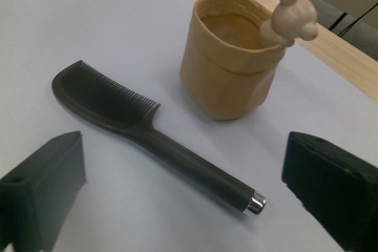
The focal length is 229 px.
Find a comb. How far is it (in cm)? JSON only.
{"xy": [150, 134], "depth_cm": 18.6}
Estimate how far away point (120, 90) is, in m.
0.219
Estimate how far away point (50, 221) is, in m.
0.068
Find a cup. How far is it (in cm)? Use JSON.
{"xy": [226, 67], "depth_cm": 16.4}
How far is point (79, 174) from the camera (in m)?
0.089
